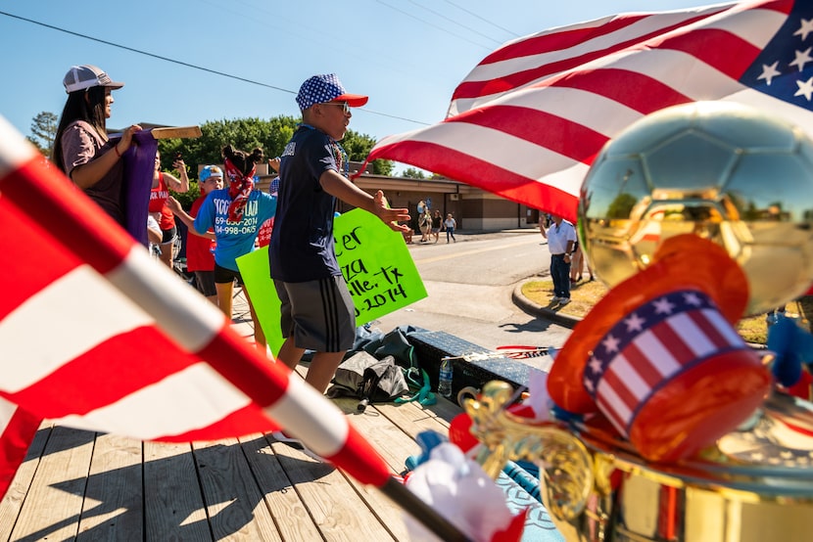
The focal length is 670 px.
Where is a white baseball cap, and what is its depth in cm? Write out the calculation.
Location: (87, 78)
Opposite edges: (64, 78), (123, 83)
Apparent size = √((123 − 64)² + (83 − 78)²) = 59 px
True size ≈ 23.0 cm
Distance from the camera = focal length × true size ÷ apparent size = 670 × 23.0 ÷ 59 = 261.2 cm
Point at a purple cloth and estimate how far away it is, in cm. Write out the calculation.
Location: (139, 183)
Opposite edges: (135, 239), (143, 130)
Apparent size = √((143 − 135)² + (239 − 130)²) = 109 px
True size ≈ 42.4 cm
Distance from the camera = focal length × true size ÷ apparent size = 670 × 42.4 ÷ 109 = 260.6 cm
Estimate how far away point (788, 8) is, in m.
1.98
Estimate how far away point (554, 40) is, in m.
2.94
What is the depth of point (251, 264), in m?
3.73
